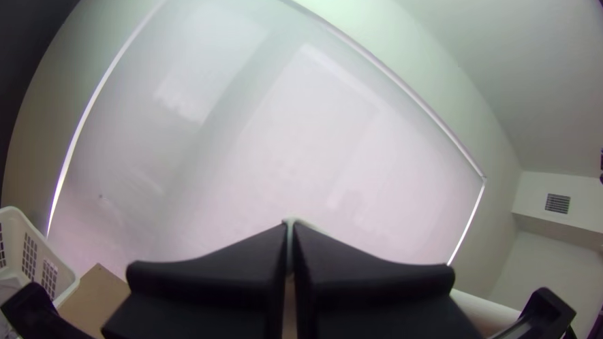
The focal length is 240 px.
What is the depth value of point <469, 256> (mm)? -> 898
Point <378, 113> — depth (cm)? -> 75.7
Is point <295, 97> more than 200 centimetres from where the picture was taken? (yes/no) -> No
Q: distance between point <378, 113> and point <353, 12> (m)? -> 0.392
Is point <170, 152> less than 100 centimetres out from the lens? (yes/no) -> Yes
